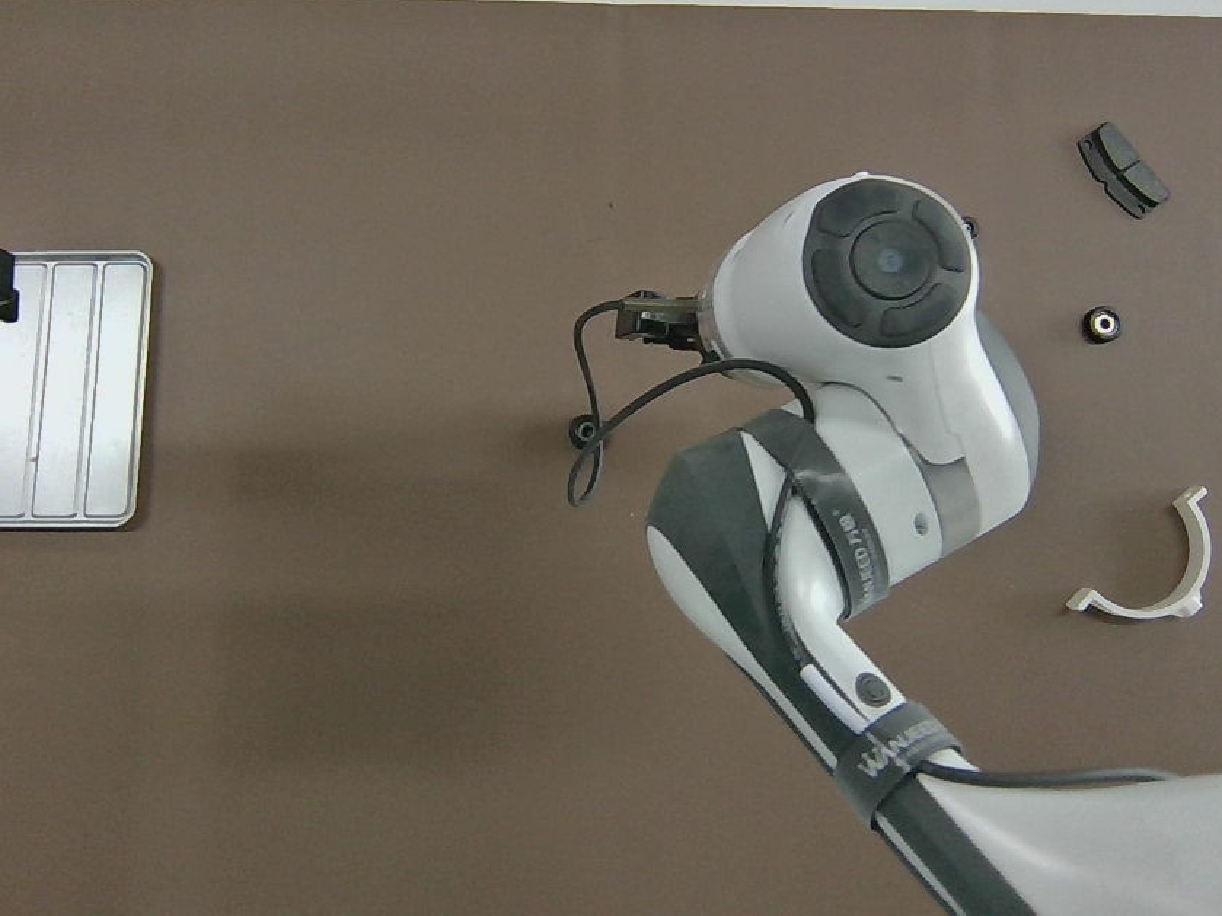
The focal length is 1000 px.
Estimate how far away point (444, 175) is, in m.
0.904
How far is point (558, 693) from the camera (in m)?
0.849
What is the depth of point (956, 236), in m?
0.405
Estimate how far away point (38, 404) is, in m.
0.864
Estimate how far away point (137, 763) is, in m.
0.821
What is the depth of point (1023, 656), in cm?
85.5
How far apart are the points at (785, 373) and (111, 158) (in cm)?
69.3
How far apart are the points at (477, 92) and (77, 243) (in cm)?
38.2
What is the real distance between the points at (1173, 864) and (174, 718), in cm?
74.9
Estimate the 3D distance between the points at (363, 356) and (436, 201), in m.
0.154
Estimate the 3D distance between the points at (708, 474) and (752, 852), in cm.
52.9
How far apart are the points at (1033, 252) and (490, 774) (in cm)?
65.9
